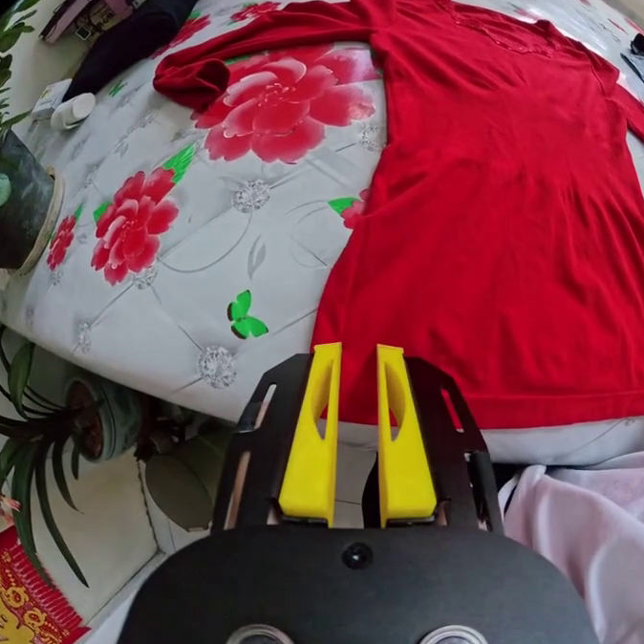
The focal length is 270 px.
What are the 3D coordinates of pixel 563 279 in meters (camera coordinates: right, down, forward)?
(0.196, -0.041, 0.162)

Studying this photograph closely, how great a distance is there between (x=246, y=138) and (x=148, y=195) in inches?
4.73

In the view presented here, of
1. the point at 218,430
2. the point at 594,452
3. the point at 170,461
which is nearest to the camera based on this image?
the point at 594,452

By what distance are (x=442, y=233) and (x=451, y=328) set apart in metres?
0.073

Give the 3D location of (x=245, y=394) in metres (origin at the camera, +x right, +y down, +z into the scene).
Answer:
(-0.061, 0.055, 0.203)

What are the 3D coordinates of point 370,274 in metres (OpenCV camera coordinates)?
(0.034, -0.034, 0.190)

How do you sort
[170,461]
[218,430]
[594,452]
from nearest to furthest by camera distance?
[594,452], [170,461], [218,430]

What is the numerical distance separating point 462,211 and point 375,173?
0.253 feet

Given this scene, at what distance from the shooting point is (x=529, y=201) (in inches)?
6.80

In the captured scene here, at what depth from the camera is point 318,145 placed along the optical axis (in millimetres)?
214

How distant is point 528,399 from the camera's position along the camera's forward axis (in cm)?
15.8

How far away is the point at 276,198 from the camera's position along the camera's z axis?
21.6 centimetres

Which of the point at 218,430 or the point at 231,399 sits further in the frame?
the point at 218,430

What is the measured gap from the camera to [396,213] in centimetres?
19.1

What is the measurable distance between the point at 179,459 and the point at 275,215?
878 millimetres

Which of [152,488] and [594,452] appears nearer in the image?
[594,452]

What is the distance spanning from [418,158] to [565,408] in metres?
0.242

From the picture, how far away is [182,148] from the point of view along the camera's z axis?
243mm

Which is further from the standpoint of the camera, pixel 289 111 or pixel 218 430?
pixel 218 430

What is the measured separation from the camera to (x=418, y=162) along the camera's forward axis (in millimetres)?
192

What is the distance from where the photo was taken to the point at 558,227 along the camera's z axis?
0.166 metres

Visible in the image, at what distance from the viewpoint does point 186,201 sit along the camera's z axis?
23.4 centimetres

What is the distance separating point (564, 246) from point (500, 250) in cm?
6.9
